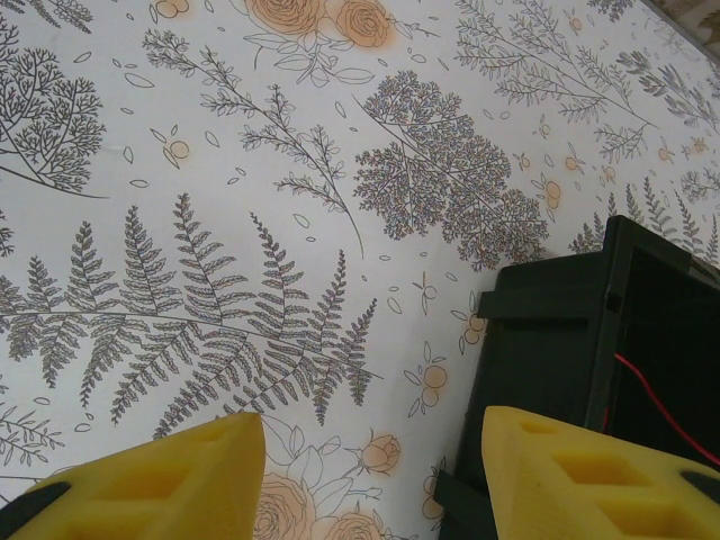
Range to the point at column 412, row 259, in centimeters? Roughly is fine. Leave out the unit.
22
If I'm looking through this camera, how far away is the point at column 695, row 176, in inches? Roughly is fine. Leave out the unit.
12
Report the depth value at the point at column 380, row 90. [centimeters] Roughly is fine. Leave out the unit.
22
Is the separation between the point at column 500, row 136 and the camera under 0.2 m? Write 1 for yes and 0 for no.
0
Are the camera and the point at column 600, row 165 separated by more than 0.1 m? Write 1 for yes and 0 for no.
1
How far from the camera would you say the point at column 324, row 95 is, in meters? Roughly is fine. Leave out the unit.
0.21
